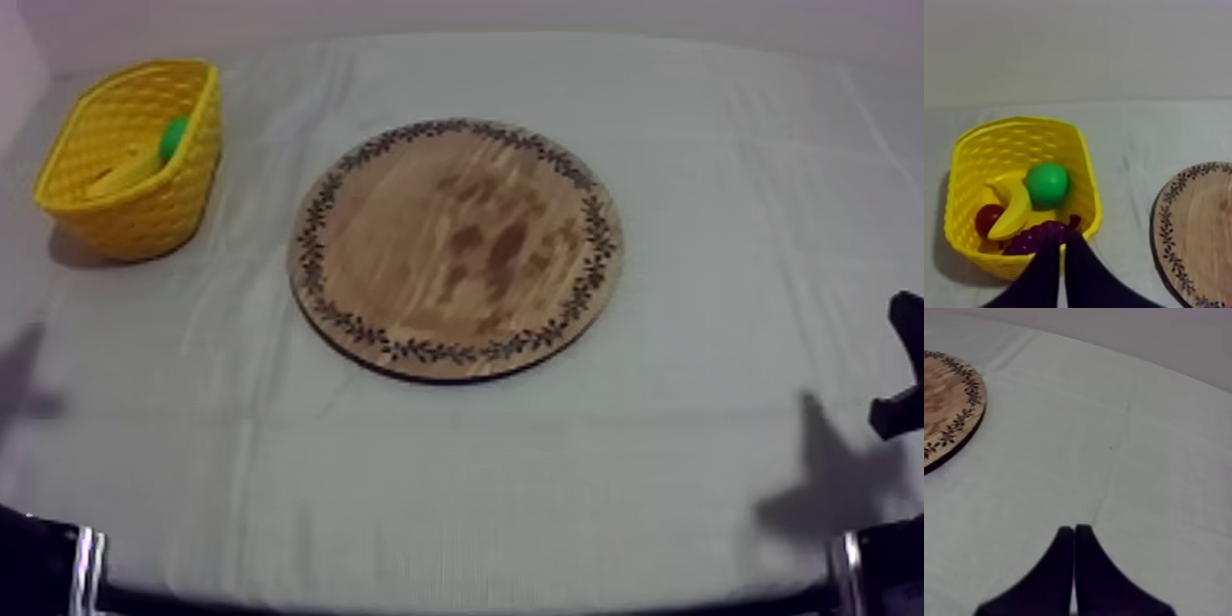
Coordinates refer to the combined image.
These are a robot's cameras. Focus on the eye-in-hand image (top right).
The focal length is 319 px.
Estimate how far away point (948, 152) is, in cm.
56.7
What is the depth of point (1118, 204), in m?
0.492
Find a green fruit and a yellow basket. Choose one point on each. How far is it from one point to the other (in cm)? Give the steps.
Green fruit: at (1047, 184), depth ~ 44.8 cm
Yellow basket: at (964, 221), depth ~ 40.2 cm
Difference in the image plane ~ 11.9 cm
Depth difference = 44.8 - 40.2 = 4.6 cm
Total distance = sqrt(difference in the image plane**2 + depth difference**2) = sqrt(11.9**2 + 4.6**2) = 12.8 cm
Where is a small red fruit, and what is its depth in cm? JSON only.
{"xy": [986, 218], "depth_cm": 42.6}
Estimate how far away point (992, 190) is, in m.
0.497
